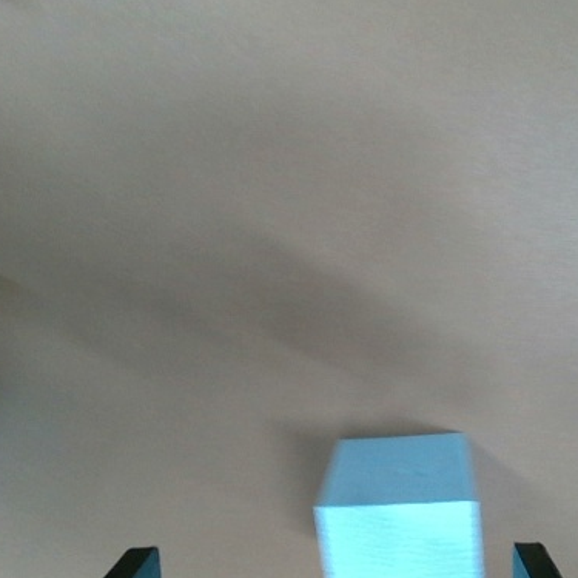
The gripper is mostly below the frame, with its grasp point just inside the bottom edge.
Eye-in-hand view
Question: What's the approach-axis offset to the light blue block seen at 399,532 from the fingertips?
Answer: Ignoring sideways offset, the light blue block seen at 399,532 is ahead of the fingertips along the gripper's axis by 69mm.

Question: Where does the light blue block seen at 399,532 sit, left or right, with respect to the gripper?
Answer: Relative to the end effector, the light blue block seen at 399,532 falls on the right.

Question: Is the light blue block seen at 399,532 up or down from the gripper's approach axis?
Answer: In the gripper frame, pointing straight at the light blue block seen at 399,532 requires the gripper to move down.

